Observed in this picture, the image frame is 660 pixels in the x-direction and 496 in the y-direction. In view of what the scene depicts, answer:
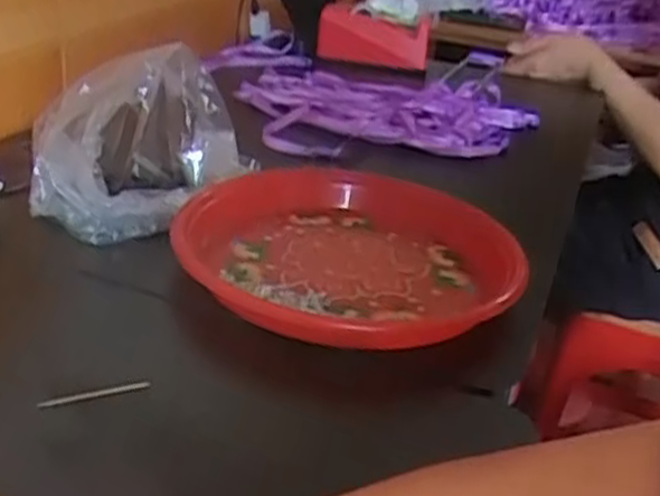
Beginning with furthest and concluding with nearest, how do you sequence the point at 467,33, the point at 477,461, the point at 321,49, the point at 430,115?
the point at 467,33, the point at 321,49, the point at 430,115, the point at 477,461

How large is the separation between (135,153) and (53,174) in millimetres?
118

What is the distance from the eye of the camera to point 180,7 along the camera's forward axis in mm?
1218

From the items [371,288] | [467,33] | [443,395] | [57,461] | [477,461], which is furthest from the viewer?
[467,33]

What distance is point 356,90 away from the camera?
92.9 cm

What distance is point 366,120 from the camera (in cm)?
83.9

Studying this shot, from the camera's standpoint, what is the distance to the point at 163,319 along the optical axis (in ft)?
1.703

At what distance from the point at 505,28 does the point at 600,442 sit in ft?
3.716

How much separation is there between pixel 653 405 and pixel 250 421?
3.993 ft

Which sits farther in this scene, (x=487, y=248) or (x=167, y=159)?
(x=167, y=159)

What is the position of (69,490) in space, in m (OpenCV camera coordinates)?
(-0.125, 0.116, 0.385)

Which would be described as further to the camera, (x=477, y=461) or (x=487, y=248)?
(x=487, y=248)

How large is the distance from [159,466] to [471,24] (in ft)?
3.937

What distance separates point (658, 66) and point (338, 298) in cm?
106.8

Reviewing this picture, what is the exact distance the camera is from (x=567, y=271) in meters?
1.139

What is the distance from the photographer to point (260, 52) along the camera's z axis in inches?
41.45

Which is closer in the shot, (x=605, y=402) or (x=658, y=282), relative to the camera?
(x=658, y=282)

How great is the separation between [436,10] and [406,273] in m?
0.987

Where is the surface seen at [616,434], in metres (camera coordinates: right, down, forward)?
(0.115, 0.075, 0.331)

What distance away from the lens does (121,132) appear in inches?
23.79

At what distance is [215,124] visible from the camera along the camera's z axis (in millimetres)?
621

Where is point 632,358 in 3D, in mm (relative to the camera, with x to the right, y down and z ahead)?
(461, 169, 1266)

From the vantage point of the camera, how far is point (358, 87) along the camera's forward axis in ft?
3.055
